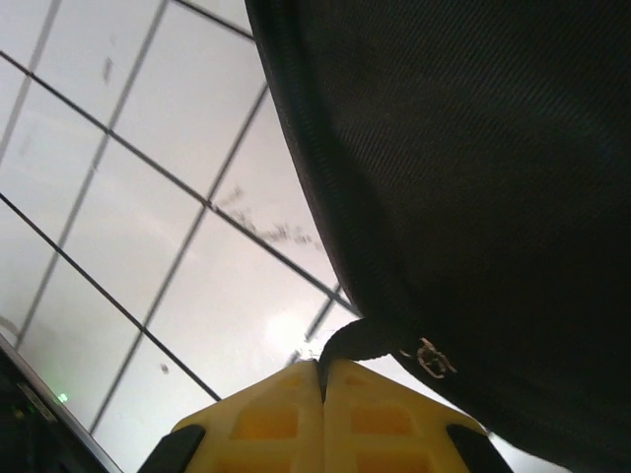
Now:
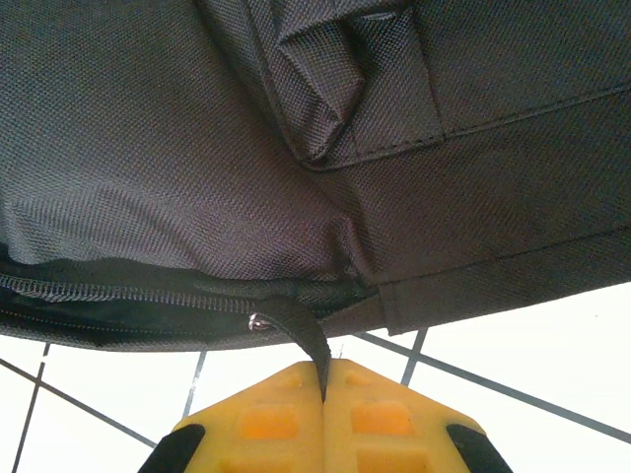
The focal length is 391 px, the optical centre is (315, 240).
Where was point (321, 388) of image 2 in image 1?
on the gripper
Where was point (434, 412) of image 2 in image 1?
on the gripper
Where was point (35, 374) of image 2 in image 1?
[331, 287]
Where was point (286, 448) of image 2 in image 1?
on the gripper
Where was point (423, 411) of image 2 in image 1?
on the gripper
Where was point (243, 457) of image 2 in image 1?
on the gripper
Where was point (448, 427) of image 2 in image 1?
on the gripper
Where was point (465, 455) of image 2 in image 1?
on the gripper
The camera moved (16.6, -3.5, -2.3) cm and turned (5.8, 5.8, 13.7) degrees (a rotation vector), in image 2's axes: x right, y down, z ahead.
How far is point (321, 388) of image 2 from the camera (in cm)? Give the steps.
In image 1: it moves with the camera, so can't triangulate
Depth ≈ 7.5 cm
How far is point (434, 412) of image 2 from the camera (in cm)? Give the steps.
In image 1: it moves with the camera, so can't triangulate
Depth ≈ 6.6 cm
